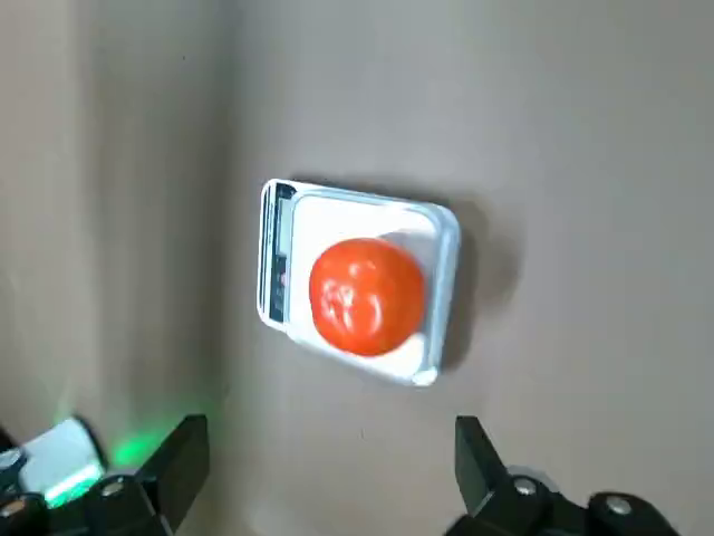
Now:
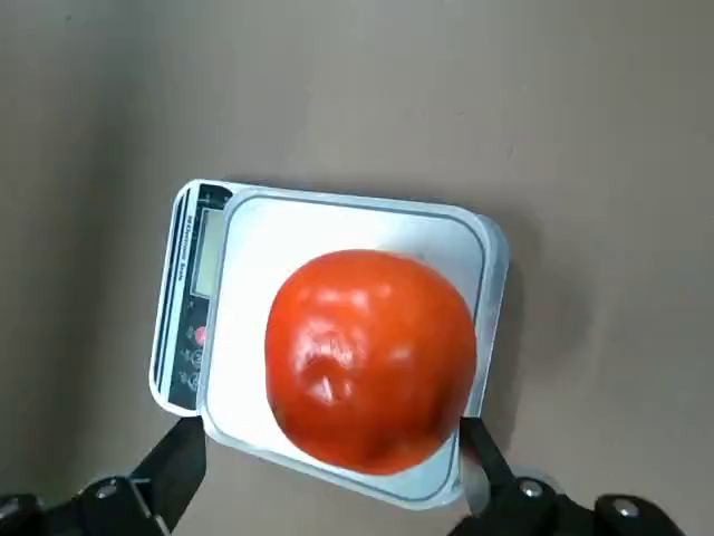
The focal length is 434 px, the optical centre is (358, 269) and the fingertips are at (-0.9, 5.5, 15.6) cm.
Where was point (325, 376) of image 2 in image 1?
[335, 310]
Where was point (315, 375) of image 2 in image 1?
[330, 309]
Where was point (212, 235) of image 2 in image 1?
[286, 216]
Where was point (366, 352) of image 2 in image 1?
[355, 298]
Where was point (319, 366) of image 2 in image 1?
[332, 305]
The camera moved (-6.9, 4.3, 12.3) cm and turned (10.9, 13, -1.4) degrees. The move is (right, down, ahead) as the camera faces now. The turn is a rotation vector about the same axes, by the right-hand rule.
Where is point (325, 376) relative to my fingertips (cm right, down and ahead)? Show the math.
Match in image 1: (335, 310)
Lens distortion: small
Corrected for the turn = (335, 310) rotated by (-10.9, -13, 1.4) degrees = (228, 398)
Parallax in x = 228 − 325 = -97 px
Pixels from centre = 228 − 358 = -130 px
Depth = (focal length × move right − pixels from centre × move ahead) / parallax = (434 × (-6.9) − (-130) × 12.3) / (-97) = (-2994.6 − (-1599)) / (-97) = -1395.6 / (-97) = 14.4 cm
Right of the camera = (x − centre x) × depth / focal length = (325 − 358) × 14.4 / 434 = -1.1 cm
Down from the camera = (y − centre y) × depth / focal length = (376 − 269) × 14.4 / 434 = 3.6 cm
From the fingertips = (right, down, depth) − fingertips = (-1.1, 3.6, 14.4) − (-0.9, 5.5, 15.6) = (-0.2, -1.9, -1.2) cm
If I closed now, would that point be between the fingertips? no
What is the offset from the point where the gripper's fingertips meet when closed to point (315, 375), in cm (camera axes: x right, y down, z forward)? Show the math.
Match in image 1: (330, 309)
Lens distortion: small
Corrected for the turn = (330, 309) rotated by (-10.9, -13, 1.4) degrees = (222, 397)
Parallax in x = 222 − 315 = -93 px
Pixels from centre = 222 − 358 = -136 px
Depth = (focal length × move right − pixels from centre × move ahead) / parallax = (434 × (-6.9) − (-136) × 12.3) / (-93) = (-2994.6 − (-1672.8)) / (-93) = -1321.8 / (-93) = 14.2 cm
Right of the camera = (x − centre x) × depth / focal length = (315 − 358) × 14.2 / 434 = -1.4 cm
Down from the camera = (y − centre y) × depth / focal length = (375 − 269) × 14.2 / 434 = 3.5 cm
From the fingertips = (right, down, depth) − fingertips = (-1.4, 3.5, 14.2) − (-0.9, 5.5, 15.6) = (-0.5, -2.0, -1.4) cm
If I closed now, would that point be between the fingertips? no
